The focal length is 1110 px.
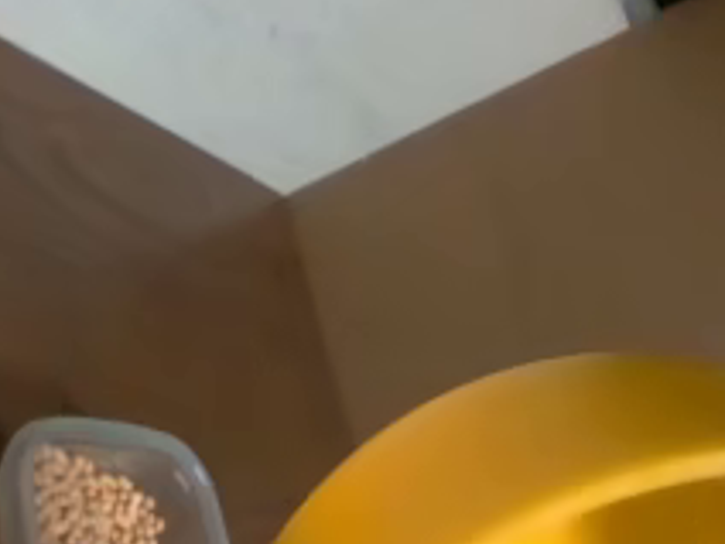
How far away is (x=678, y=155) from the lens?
93.0cm

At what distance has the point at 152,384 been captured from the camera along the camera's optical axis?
0.716 metres

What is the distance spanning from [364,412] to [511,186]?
0.783 ft

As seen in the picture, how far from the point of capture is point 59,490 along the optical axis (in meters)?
0.475

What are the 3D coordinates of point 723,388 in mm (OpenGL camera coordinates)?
(28, -9, -91)

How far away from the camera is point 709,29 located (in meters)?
0.937

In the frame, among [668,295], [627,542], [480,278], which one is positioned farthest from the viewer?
[480,278]

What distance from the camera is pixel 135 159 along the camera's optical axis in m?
0.820

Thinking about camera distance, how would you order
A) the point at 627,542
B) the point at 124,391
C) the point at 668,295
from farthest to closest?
the point at 668,295 → the point at 124,391 → the point at 627,542

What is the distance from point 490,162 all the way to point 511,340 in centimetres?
16.1

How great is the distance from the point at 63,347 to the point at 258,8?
281 millimetres

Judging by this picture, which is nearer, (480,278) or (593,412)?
(593,412)

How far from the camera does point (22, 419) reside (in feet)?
1.882

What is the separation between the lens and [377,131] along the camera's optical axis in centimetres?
101.8

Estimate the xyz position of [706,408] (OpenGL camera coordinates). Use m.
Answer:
(0.026, -0.010, -0.087)

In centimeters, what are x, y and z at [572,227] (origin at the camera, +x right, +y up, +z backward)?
(17.5, 3.8, -95.8)

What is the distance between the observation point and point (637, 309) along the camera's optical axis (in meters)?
0.922

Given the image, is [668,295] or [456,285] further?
[456,285]

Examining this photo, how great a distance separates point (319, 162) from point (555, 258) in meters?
0.237

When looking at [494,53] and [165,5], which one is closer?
[165,5]

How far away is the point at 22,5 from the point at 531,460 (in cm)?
66.1

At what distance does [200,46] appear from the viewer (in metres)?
0.790

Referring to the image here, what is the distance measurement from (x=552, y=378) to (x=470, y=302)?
0.895 m
